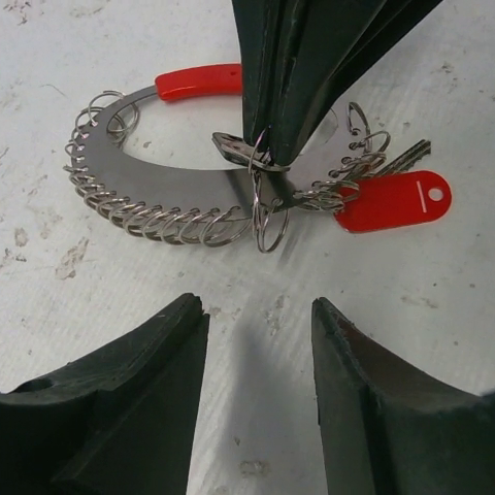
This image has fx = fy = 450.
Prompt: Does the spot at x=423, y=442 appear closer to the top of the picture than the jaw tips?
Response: No.

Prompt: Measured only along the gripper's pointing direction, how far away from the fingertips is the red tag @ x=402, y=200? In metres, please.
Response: 0.054 m.

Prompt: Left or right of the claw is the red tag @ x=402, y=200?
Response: Right.

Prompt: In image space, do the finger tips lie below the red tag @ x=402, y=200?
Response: Yes.

